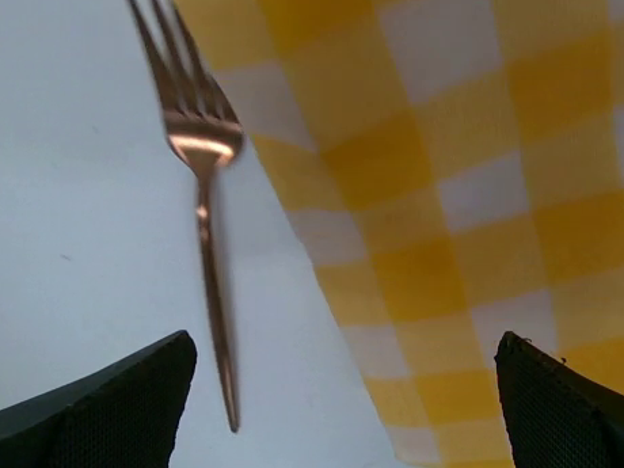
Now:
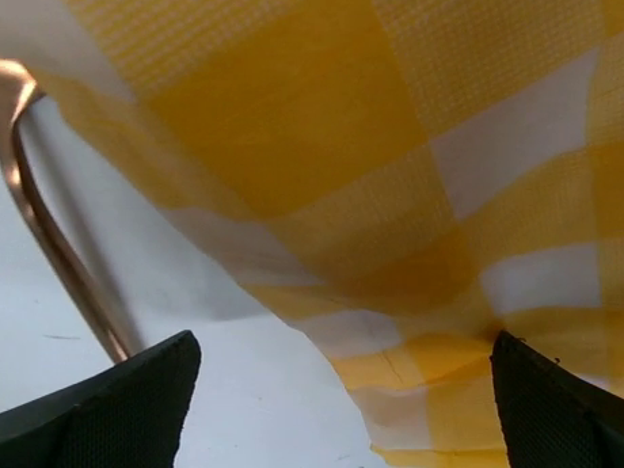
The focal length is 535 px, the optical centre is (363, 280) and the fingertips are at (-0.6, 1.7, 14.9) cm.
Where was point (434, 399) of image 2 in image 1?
[446, 399]
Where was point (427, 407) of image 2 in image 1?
[439, 406]
